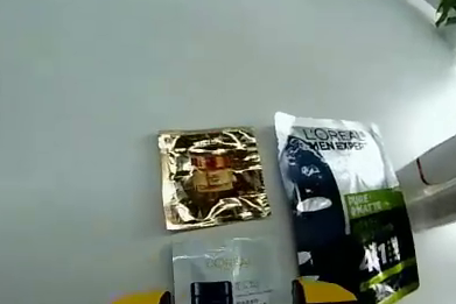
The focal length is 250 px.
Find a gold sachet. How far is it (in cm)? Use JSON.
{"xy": [212, 177], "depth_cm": 15.1}
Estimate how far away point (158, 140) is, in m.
0.15
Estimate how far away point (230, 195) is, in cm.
15.0
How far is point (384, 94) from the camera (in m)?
0.23
